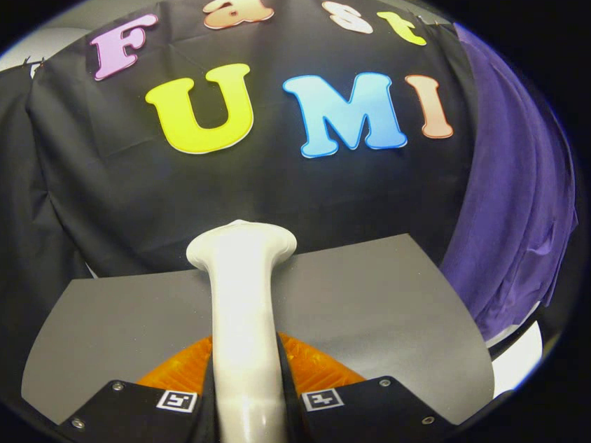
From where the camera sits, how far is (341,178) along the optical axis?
68.2cm

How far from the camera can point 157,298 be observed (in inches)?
7.91

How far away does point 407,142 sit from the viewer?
2.174 ft

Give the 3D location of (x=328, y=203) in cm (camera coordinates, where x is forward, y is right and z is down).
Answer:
(70.8, 10.3, -6.5)

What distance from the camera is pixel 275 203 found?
0.670 metres

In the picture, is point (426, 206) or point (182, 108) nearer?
point (182, 108)

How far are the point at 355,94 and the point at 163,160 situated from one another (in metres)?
0.603

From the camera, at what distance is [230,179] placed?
61.0 cm

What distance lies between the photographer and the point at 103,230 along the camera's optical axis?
541mm

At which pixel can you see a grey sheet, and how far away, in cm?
[375, 293], 20.5 cm

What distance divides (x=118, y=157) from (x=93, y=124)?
166 millimetres

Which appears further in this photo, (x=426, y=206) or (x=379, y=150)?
(x=426, y=206)

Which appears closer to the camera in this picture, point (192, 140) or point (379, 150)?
point (192, 140)

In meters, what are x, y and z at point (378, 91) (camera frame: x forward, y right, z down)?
(0.577, 0.287, -0.468)

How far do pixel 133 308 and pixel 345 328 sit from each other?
217mm

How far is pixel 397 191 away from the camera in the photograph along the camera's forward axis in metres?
0.732

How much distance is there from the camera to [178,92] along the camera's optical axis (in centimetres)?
47.2

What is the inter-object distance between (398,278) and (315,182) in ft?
1.623
